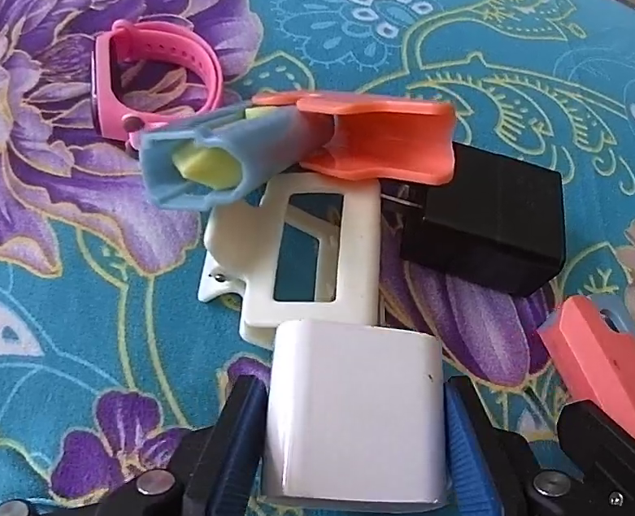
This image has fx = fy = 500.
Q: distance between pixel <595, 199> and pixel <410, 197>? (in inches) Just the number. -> 4.1
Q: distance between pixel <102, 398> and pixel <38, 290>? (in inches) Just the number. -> 1.6
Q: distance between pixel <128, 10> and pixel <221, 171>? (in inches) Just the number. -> 5.5
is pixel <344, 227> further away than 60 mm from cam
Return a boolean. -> true
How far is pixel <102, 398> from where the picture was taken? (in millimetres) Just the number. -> 124
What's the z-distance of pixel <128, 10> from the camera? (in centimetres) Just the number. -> 19.7
